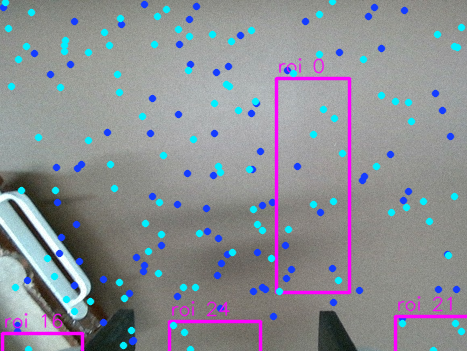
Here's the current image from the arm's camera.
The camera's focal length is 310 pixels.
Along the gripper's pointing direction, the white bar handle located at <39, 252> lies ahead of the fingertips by 29.3 centimetres.
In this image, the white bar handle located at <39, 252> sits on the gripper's left.
